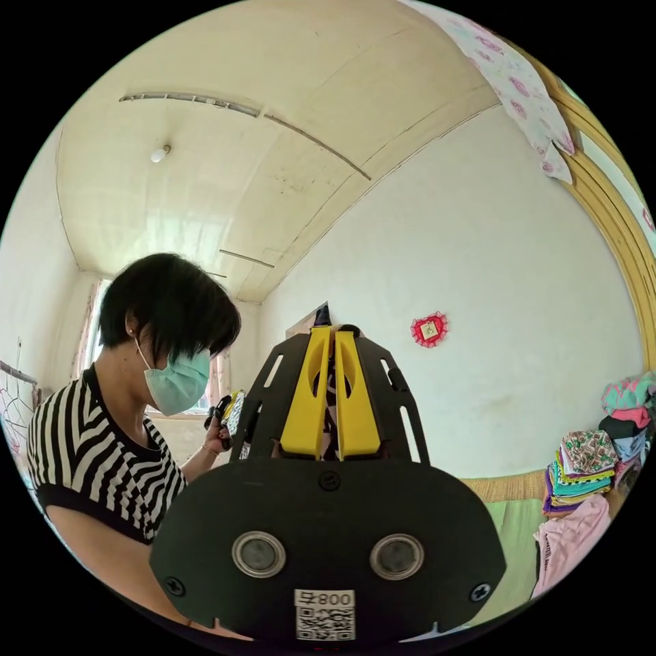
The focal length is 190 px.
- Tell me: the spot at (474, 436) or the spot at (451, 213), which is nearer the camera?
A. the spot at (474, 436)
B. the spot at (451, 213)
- A. the spot at (474, 436)
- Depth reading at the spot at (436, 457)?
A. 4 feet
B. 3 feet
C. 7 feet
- A. 4 feet
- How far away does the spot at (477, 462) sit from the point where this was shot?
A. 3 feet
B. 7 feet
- A. 3 feet
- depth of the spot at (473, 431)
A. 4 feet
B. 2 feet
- A. 4 feet
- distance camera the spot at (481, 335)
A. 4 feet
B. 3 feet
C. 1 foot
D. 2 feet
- A. 4 feet
